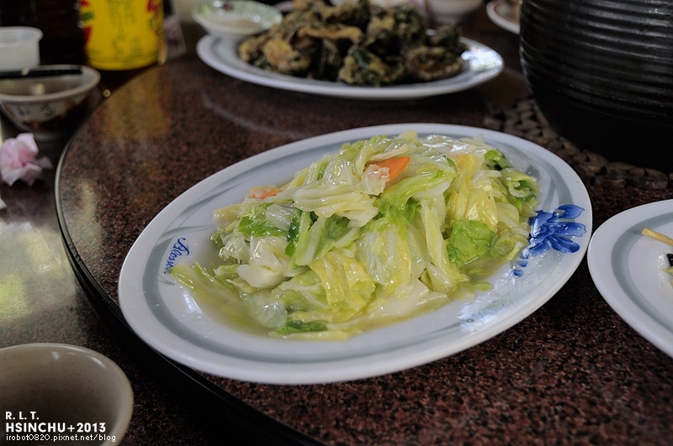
longest dimension the stir-fried cabbage seen at (368, 238)
(Unit: m) Round it.

0.23 metres.

What depth does the camera see the white oval plate seen at (357, 352) at (m)? Round it.

0.50 metres.

How far is the carrot slice seen at (393, 166) located from the stir-fried cabbage seen at (368, 238) (m)? Round it.

0.06 metres.

